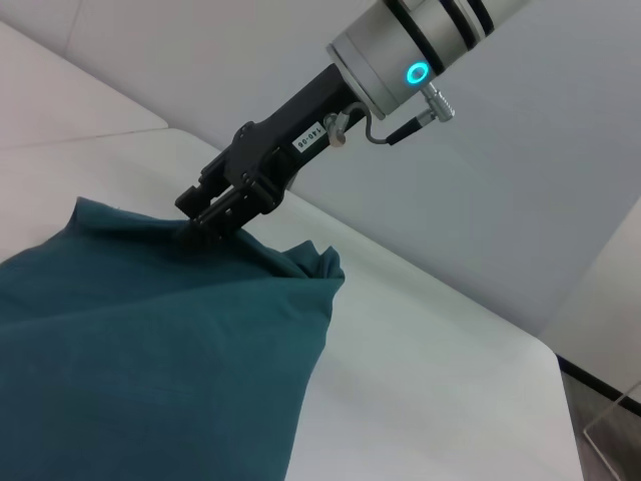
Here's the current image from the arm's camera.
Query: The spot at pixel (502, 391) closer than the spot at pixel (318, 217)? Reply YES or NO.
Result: YES.
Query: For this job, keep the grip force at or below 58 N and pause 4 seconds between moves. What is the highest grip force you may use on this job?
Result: The highest grip force I may use is 58 N.
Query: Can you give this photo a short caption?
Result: Robot gripper handling teal fabric
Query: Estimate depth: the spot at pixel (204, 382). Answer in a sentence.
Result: Along the camera's viewing axis, the spot at pixel (204, 382) is 15.4 in out.
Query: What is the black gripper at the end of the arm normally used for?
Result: It is used for grasping and moving objects.
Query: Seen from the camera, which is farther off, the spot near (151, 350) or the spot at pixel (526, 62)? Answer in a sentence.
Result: Of the pair the spot near (151, 350) and the spot at pixel (526, 62), the one farther out is the spot at pixel (526, 62).
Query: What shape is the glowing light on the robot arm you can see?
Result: A ring
